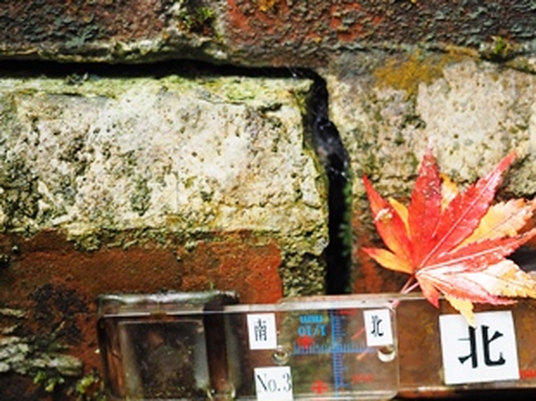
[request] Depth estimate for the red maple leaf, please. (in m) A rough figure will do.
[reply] 0.28 meters
